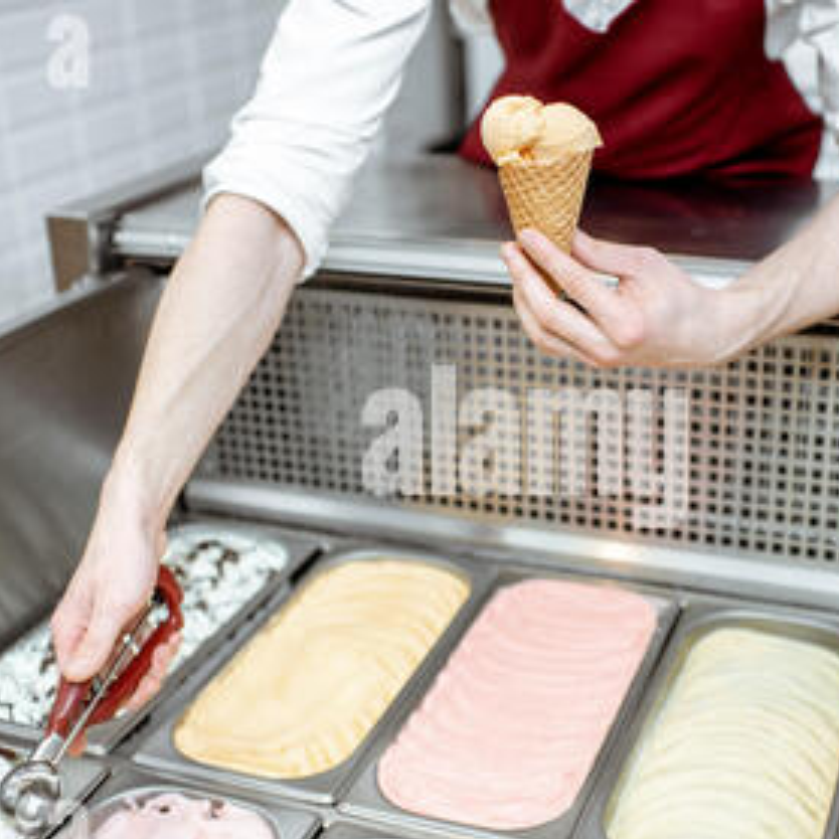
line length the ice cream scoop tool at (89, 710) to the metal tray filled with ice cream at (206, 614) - 28 centimeters.
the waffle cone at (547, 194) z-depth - 117 centimeters.
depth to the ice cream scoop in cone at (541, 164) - 114 centimeters.
